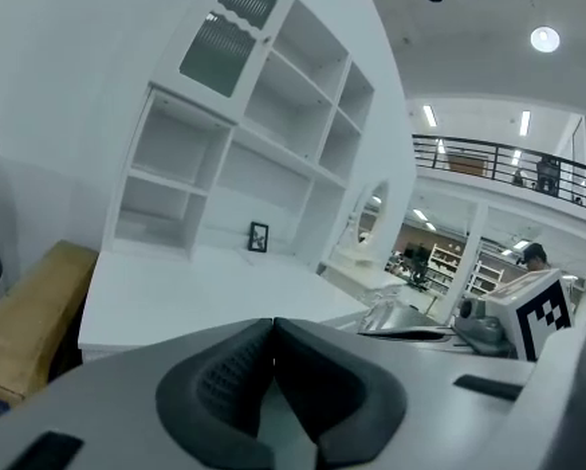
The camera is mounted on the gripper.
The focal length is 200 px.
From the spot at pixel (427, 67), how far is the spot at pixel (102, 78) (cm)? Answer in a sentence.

The straight-line distance between the spot at pixel (427, 67) and the spot at pixel (102, 78) is 408 cm.

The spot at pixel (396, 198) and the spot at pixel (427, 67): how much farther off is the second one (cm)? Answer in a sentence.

Relative to the spot at pixel (396, 198), the spot at pixel (427, 67) is further back by 43 cm.

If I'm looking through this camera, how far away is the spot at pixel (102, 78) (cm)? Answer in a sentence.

From where the picture was taken, the spot at pixel (102, 78) is about 42 cm away.

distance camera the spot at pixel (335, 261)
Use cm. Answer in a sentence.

In camera coordinates, the spot at pixel (335, 261) has a depth of 164 cm.

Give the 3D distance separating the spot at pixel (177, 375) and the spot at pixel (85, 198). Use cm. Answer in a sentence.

The distance from the spot at pixel (177, 375) to the spot at pixel (85, 198) is 90 cm.

